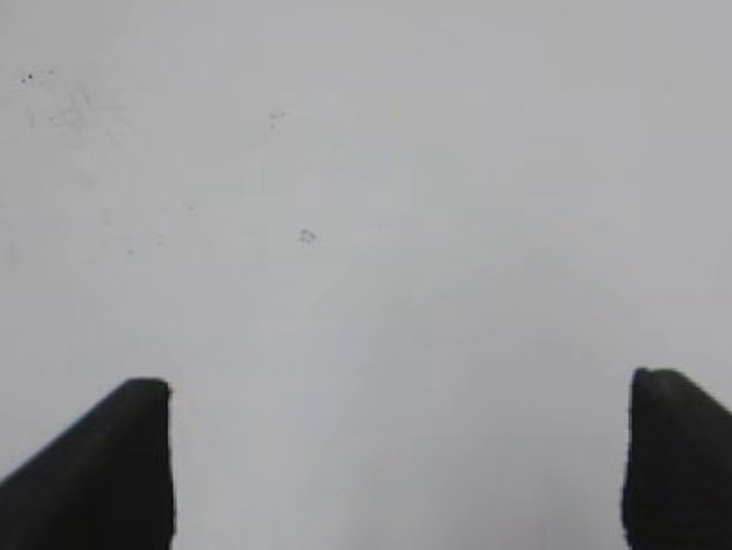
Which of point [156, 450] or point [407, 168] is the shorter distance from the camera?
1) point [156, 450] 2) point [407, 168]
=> 1
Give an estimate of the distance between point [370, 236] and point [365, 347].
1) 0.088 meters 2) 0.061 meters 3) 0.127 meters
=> 2
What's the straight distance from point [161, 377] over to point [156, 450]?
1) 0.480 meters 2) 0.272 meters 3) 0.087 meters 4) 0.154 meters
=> 2
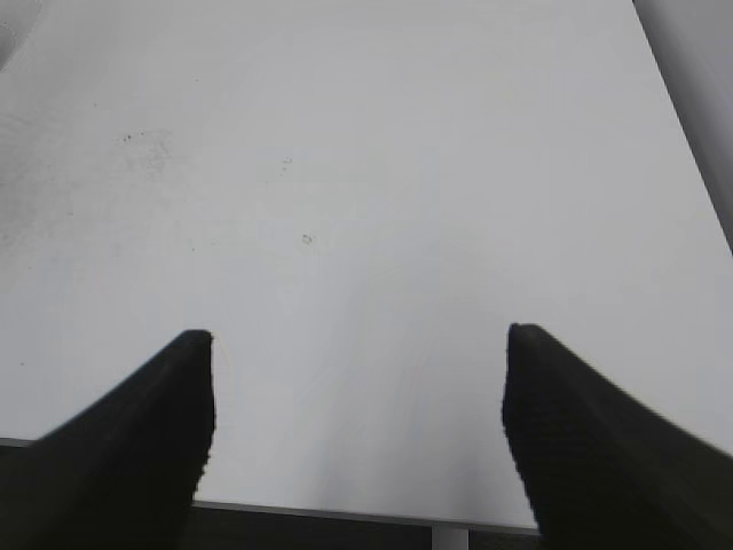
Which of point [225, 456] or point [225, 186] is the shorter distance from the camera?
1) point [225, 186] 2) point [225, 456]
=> 2
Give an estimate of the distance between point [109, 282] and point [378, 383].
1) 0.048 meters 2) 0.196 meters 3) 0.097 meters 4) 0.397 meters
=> 2
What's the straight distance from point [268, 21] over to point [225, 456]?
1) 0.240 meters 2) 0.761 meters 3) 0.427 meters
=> 3
